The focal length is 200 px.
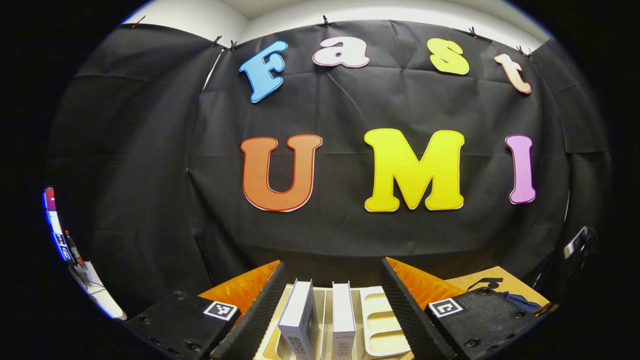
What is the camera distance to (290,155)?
0.558 metres

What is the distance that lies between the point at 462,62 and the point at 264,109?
31.14 inches

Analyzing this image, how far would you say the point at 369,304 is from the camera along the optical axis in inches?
11.55

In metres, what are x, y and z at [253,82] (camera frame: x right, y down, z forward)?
(-0.249, -0.402, 0.576)

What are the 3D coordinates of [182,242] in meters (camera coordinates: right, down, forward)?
(-0.525, 0.261, 0.538)

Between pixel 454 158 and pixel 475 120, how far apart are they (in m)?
0.192

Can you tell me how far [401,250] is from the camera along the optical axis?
1.656 ft

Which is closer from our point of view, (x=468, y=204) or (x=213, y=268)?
(x=468, y=204)

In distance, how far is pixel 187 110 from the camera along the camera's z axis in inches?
21.83

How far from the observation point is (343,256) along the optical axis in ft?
1.777

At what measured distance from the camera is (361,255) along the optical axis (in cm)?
53.1

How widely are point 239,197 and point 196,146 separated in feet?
0.958

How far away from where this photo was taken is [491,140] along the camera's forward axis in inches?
16.71

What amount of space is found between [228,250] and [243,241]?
99 millimetres

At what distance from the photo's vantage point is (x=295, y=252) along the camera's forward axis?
0.572 meters

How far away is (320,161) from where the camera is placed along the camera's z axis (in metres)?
0.543

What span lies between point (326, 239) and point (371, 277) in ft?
0.717

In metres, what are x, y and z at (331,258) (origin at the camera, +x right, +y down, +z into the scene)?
(0.033, 0.282, 0.551)

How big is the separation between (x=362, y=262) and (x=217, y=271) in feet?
1.977

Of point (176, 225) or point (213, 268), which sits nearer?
point (176, 225)

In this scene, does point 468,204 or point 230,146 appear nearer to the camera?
point 468,204
